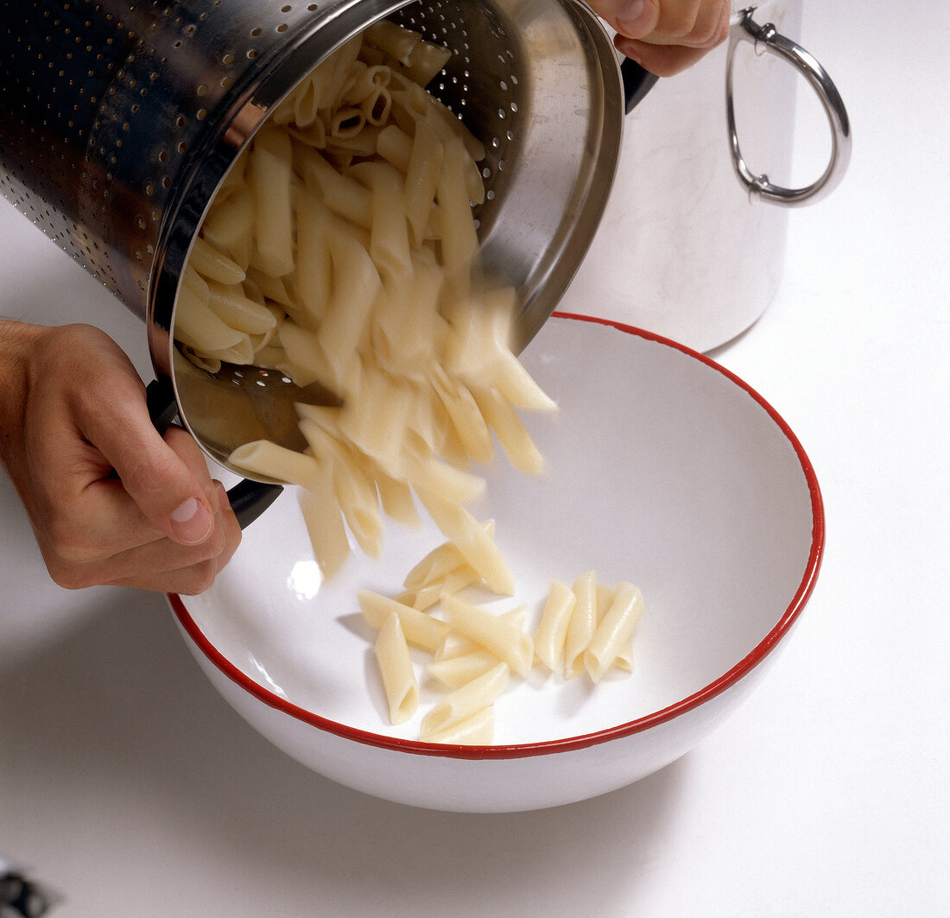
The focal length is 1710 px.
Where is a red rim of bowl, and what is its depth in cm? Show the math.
Pixel: (600, 735)
Endpoints: (268, 706), (824, 526)
Size in the image = sqrt((824 - 268)^2 + (706 - 526)^2) = 584 px
Physical size ≈ 24.6 cm
Distance = focal length * physical size / size in the image = 1710 * 24.6 / 584 = 72.0 cm
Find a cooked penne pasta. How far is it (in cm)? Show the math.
Pixel: (396, 670)
Endpoints: (388, 616), (405, 721)
Size in the image = sqrt((405 - 388)^2 + (721 - 616)^2) = 106 px
Physical size ≈ 5.3 cm
Distance = focal length * physical size / size in the image = 1710 * 5.3 / 106 = 85.5 cm
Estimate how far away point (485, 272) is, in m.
0.86
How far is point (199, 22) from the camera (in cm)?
66.3
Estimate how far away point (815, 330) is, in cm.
107.6
